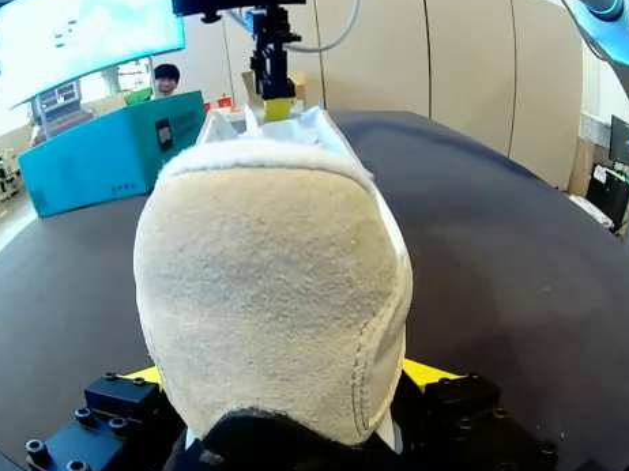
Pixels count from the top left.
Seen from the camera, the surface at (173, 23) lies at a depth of 1106 mm.
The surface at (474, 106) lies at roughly 1875 mm from the camera.
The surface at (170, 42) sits 1158 mm from the camera.
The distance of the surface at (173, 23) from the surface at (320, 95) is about 1239 mm.
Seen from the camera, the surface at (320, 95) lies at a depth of 2057 mm.
